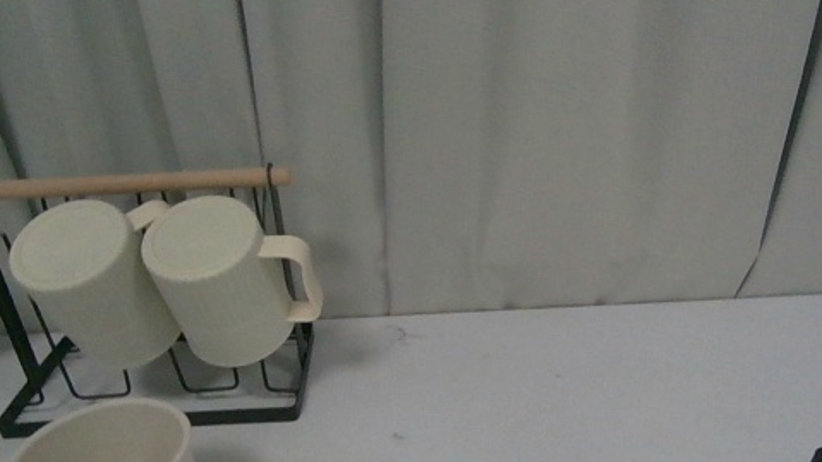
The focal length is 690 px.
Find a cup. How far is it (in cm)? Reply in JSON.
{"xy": [208, 255], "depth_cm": 42.2}
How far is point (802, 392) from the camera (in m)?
0.532
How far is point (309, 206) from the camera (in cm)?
56.3
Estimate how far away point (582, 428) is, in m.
0.502
